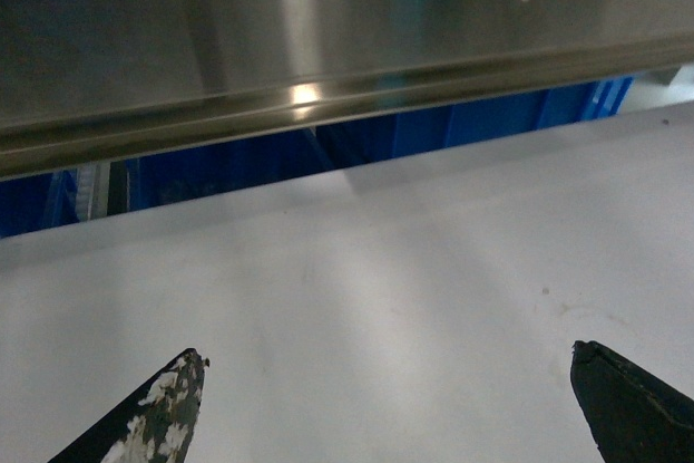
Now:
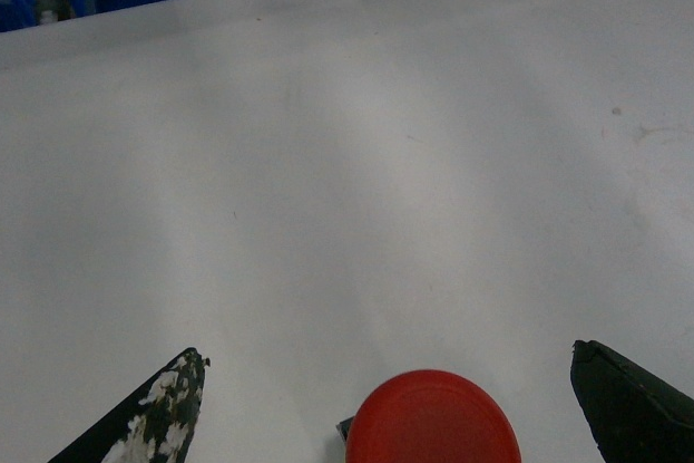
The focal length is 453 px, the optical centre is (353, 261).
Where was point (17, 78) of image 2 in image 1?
[108, 255]
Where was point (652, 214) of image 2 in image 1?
[569, 375]
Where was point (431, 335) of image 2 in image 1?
out of view
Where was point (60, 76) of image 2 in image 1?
[139, 253]
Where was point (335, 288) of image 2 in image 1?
[336, 430]
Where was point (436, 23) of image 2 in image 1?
[414, 217]
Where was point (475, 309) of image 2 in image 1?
[437, 449]
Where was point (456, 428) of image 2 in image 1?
out of view
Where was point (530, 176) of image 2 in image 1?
[480, 343]
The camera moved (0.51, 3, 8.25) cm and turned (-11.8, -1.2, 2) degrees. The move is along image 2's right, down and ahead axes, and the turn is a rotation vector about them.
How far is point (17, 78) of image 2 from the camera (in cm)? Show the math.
Match in image 1: (108, 255)
Lens distortion: small
Without the rotation = (108, 255) rotated by (11.8, 1.2, -2) degrees = (113, 169)
Parallax in x = 113 − 17 = 96 px
Pixels from centre = 113 − 353 = -240 px
Depth = (focal length × move right − pixels from centre × move ahead) ÷ parallax = (453 × 0.51 − (-240) × 8.25) ÷ 96 = (231.03 − (-1980)) ÷ 96 = 2211.03 ÷ 96 = 23.0 cm
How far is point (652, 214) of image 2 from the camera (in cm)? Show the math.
Match in image 1: (569, 375)
Lens distortion: small
Without the rotation = (569, 375) rotated by (11.8, 1.2, -2) degrees = (577, 273)
Parallax in x = 577 − 652 = -75 px
Pixels from centre = 577 − 353 = 224 px
Depth = (focal length × move right − pixels from centre × move ahead) ÷ parallax = (453 × 0.51 − 224 × 8.25) ÷ (-75) = (231.03 − 1848) ÷ (-75) = -1616.97 ÷ (-75) = 21.6 cm
